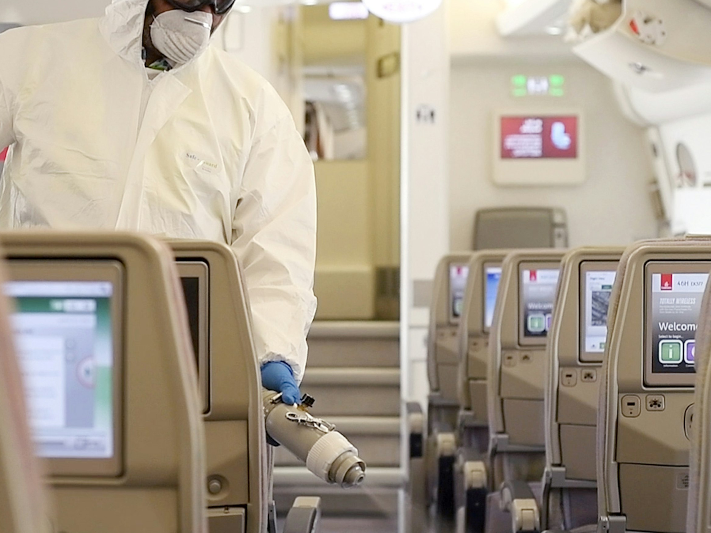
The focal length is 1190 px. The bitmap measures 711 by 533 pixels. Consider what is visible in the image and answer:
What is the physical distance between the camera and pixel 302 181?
310cm

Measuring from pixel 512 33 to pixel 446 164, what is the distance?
2039 mm

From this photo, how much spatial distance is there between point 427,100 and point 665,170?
3.18 m

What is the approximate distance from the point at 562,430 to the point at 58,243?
2.50 meters

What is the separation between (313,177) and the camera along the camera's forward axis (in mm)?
3068

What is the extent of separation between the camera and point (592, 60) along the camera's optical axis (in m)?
8.75

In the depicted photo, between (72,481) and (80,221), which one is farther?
(80,221)

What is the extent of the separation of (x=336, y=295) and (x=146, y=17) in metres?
7.92

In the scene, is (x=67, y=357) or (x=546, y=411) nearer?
(x=67, y=357)

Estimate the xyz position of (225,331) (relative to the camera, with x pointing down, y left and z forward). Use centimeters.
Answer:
(12, 23, 214)

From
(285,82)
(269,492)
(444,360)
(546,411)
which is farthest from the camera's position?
(285,82)

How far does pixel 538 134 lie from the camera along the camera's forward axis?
11.5 metres

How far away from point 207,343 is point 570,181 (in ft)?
31.8

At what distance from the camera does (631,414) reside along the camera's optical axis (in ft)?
9.58

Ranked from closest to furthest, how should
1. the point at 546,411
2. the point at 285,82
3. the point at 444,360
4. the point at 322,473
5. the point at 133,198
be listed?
the point at 322,473
the point at 133,198
the point at 546,411
the point at 444,360
the point at 285,82

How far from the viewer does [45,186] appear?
9.49 ft

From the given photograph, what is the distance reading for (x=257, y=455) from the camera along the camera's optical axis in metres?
2.19

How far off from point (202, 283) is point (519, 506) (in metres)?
1.85

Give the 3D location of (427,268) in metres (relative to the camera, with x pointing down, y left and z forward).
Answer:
(0.02, -0.54, 8.91)

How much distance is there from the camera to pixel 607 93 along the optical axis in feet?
38.3

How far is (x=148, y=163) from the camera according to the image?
295 centimetres

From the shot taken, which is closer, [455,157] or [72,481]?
[72,481]

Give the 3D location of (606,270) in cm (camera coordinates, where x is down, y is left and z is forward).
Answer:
(1, -78, 373)
